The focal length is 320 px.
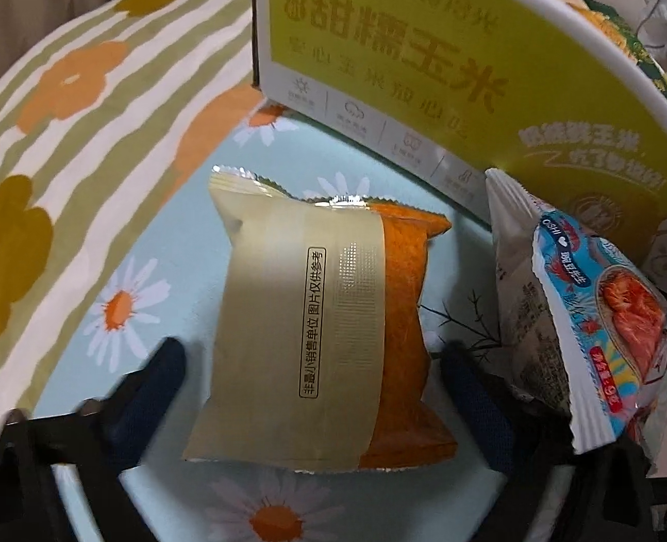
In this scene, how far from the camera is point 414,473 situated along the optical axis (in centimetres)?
11.9

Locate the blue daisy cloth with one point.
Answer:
[366, 536]

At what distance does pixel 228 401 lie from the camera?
87mm

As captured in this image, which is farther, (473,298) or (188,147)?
(188,147)

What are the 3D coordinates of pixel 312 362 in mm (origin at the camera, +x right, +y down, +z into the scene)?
(-6, 25, 86)

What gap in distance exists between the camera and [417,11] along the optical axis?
8.2 cm

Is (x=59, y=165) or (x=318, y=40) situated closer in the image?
(x=318, y=40)

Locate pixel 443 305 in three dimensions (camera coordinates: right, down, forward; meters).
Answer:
(0.054, 0.017, 0.149)

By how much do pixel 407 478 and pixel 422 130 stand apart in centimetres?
16.0

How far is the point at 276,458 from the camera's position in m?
0.084

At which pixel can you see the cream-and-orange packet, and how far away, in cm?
[315, 330], 8.8 cm

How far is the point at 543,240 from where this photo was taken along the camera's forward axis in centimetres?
8.5

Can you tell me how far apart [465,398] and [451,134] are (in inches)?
4.26

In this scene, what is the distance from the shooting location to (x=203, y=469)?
10.9 cm

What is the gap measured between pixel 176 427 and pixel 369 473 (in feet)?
0.281

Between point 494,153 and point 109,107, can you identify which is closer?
point 494,153

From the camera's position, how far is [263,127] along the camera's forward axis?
0.187 meters

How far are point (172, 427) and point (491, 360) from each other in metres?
0.154

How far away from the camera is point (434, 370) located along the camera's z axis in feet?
0.445

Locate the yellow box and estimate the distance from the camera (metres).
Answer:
(418, 56), 0.100 metres
